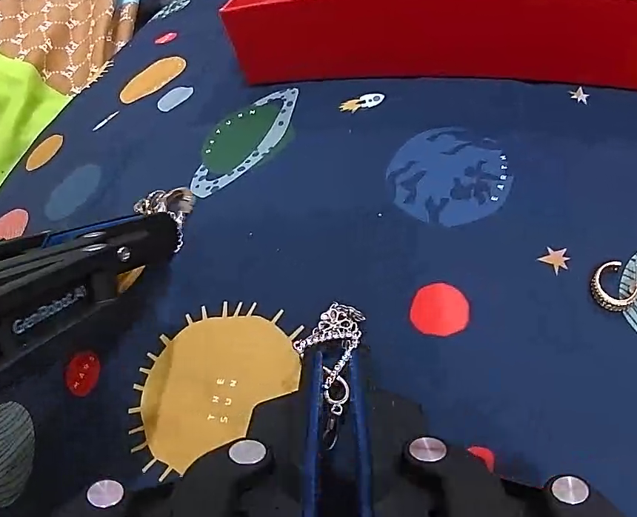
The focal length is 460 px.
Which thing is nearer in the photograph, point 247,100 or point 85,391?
point 85,391

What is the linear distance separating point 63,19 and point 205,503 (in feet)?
1.67

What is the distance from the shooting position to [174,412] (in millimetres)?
147

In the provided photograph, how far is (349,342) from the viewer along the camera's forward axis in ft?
0.47

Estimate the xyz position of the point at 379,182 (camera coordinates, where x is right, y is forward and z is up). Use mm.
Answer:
(25, 183, 31)

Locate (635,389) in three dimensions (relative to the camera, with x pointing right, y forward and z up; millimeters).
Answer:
(95, 110, -40)

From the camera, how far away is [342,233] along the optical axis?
0.567 ft

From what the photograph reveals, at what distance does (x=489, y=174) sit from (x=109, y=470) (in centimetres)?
18.2

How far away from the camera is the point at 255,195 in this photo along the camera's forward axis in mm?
196

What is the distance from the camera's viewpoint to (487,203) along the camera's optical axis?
164mm

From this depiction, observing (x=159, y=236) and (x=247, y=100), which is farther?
(x=247, y=100)

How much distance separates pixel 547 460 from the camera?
0.356 ft

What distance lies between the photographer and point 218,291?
6.77 inches

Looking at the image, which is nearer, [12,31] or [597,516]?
[597,516]

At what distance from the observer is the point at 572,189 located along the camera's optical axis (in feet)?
0.51

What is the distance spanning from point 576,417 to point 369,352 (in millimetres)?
68

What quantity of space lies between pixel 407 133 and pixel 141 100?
0.19 metres

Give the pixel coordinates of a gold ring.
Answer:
(615, 284)
